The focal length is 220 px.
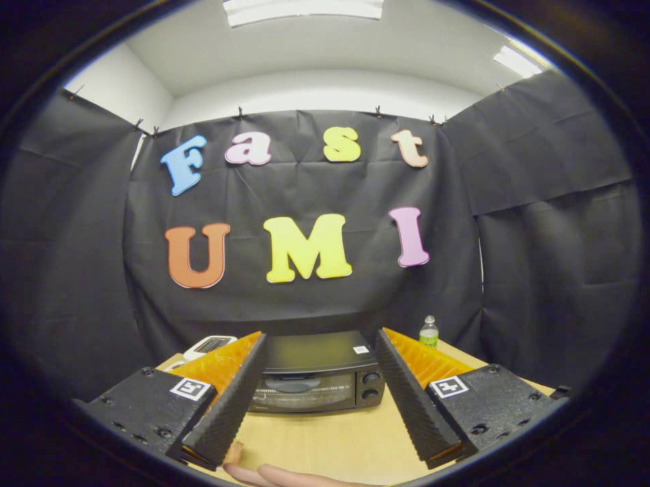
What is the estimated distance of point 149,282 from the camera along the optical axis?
0.774 meters

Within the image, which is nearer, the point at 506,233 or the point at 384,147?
the point at 506,233

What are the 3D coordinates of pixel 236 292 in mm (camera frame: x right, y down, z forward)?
(-363, 229, 842)

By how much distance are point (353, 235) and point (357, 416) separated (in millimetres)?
810

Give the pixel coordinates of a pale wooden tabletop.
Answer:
(329, 444)

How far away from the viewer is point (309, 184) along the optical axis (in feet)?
3.415

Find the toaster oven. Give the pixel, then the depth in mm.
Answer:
(316, 379), 363 mm

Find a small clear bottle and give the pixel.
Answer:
[428, 333]

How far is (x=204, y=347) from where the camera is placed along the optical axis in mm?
547

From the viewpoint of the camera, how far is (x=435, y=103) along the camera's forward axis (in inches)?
53.03

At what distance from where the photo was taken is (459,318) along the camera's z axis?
92.4 centimetres

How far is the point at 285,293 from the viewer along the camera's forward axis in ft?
2.850

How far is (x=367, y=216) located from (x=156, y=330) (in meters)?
1.204

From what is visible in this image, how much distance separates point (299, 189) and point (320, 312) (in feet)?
2.113

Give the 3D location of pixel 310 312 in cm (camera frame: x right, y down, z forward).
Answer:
(-5.8, 31.8, 84.8)

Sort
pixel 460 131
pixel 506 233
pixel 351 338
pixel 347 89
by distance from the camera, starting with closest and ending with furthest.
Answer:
pixel 351 338 < pixel 506 233 < pixel 460 131 < pixel 347 89

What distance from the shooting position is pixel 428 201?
1.061 m

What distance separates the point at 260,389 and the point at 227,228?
765 mm

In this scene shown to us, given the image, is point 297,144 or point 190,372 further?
point 297,144

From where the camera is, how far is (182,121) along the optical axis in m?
1.080
